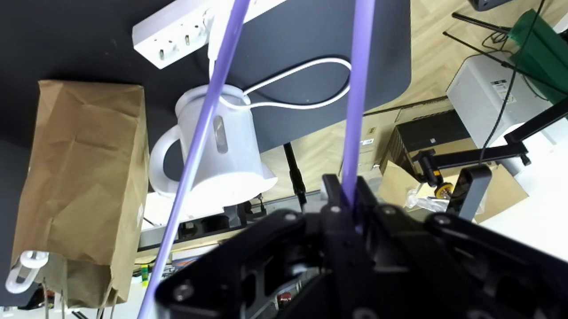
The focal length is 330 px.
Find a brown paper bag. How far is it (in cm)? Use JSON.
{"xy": [84, 181], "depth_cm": 37.7}
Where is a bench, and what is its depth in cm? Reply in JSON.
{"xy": [386, 58], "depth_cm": 60.5}
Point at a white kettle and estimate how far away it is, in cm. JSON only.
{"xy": [239, 152], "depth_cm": 50.7}
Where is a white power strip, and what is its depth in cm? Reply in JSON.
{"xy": [171, 37], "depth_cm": 41.8}
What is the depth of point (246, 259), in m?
0.097
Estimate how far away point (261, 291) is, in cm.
10.6
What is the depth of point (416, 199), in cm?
256.0
